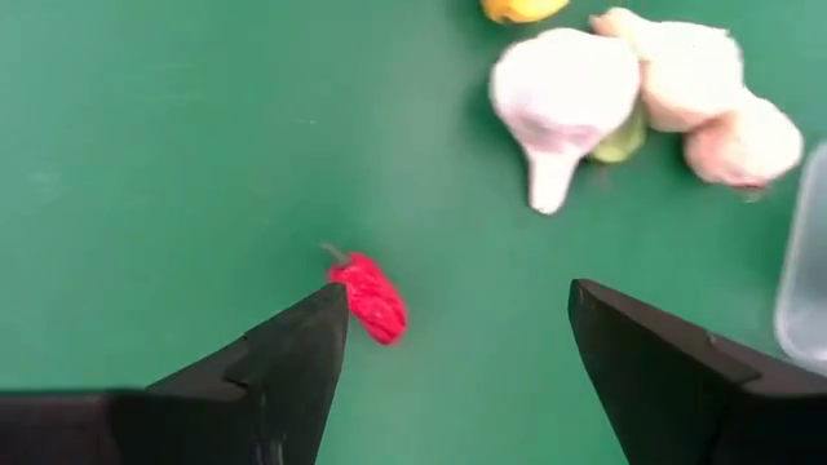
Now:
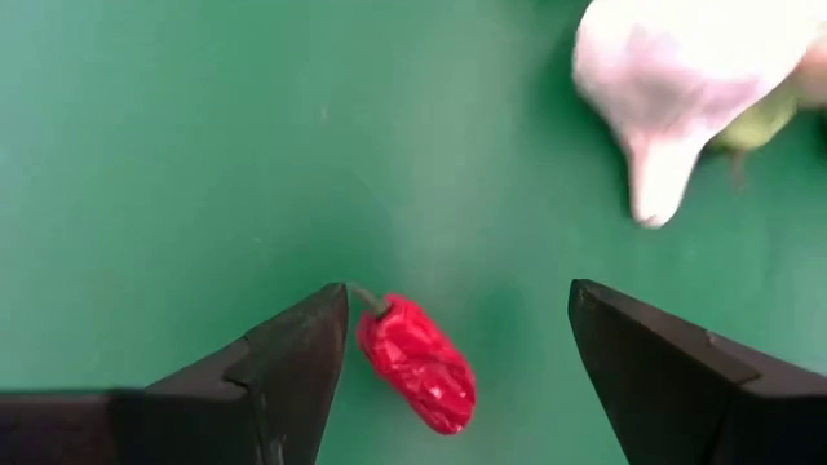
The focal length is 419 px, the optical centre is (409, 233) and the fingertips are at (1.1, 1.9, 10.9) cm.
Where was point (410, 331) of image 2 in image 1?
[364, 277]
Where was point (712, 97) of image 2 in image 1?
[571, 134]
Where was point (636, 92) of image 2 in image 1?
[523, 125]
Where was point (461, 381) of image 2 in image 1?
[396, 310]
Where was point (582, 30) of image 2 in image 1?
[494, 74]
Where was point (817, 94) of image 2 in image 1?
[660, 122]
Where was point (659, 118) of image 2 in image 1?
[542, 141]
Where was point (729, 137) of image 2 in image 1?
[597, 153]
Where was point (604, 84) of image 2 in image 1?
[504, 116]
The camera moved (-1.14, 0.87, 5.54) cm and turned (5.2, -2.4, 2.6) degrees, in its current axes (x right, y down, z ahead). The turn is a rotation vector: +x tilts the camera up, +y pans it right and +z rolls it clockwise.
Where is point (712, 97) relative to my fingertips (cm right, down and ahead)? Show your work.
In image 1: (571, 134)
Lens distortion: small
Without the rotation = (571, 134) rotated by (-5.2, 2.4, -2.6) degrees = (585, 165)
Shift in x = 585 - 712 = -127 px
Pixels from centre = 585 - 409 = 176 px
Depth = (focal length * move right - pixels from centre * move ahead) / shift = (419 * (-1.14) - 176 * 5.54) / (-127) = (-477.66 - 975.04) / (-127) = -1452.7 / (-127) = 11.4 cm
Right of the camera ≈ 8.4 cm
Down from the camera ≈ -3.8 cm
Offset = (right, down, depth) - fingertips = (8.4, -3.8, 11.4) - (1.1, 1.9, 10.9) = (7.3, -5.7, 0.5) cm
Between the fingers? no
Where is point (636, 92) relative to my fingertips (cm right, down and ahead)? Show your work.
In image 1: (523, 125)
Lens distortion: small
Without the rotation = (523, 125) rotated by (-5.2, 2.4, -2.6) degrees = (535, 158)
Shift in x = 535 - 636 = -101 px
Pixels from centre = 535 - 409 = 126 px
Depth = (focal length * move right - pixels from centre * move ahead) / shift = (419 * (-1.14) - 126 * 5.54) / (-101) = (-477.66 - 698.04) / (-101) = -1175.7 / (-101) = 11.6 cm
Right of the camera = (x - centre x) * depth / focal length = (636 - 409) * 11.6 / 419 = 6.3 cm
Down from the camera = (y - centre y) * depth / focal length = (92 - 233) * 11.6 / 419 = -3.9 cm
Offset = (right, down, depth) - fingertips = (6.3, -3.9, 11.6) - (1.1, 1.9, 10.9) = (5.2, -5.8, 0.7) cm
Between the fingers? no
